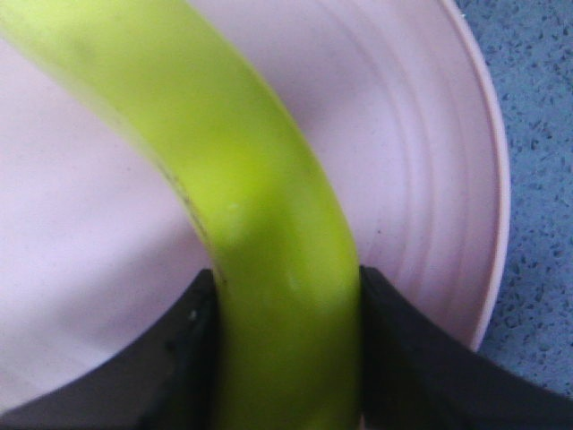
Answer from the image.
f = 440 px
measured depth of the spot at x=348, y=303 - 99 millimeters
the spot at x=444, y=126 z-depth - 134 millimeters
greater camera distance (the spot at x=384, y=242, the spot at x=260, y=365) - The spot at x=384, y=242
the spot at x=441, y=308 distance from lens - 126 millimeters
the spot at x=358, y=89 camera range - 143 millimeters
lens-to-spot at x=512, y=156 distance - 150 millimeters
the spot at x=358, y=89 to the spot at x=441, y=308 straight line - 72 millimeters
